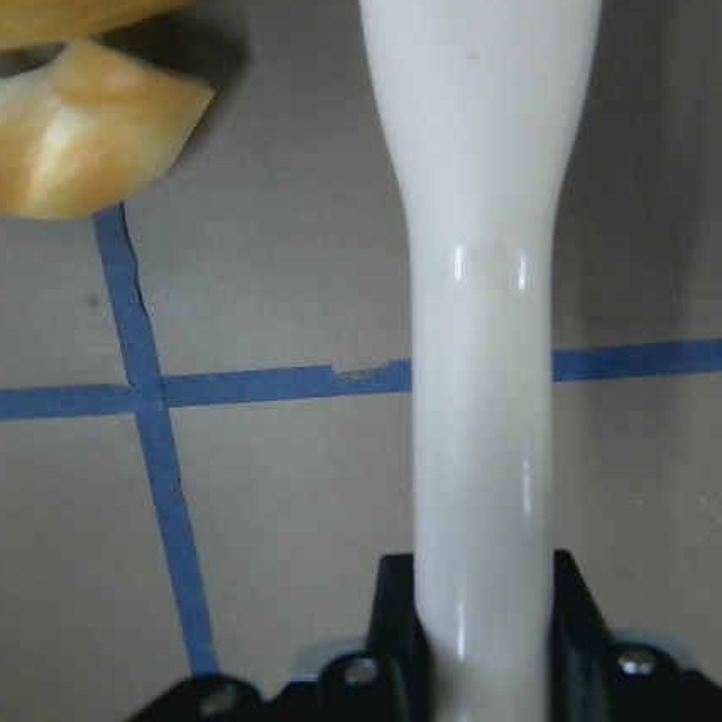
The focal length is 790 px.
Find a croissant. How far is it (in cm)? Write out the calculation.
Pixel: (49, 142)
Endpoints: (35, 218), (42, 68)
Size in the image = sqrt((42 - 35)^2 + (218 - 68)^2) = 150 px
Real size ≈ 3.5 cm
Depth = focal length * real size / size in the image = 790 * 3.5 / 150 = 18.4 cm
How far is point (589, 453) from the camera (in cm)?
23.1
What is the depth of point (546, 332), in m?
0.128
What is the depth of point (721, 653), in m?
0.255
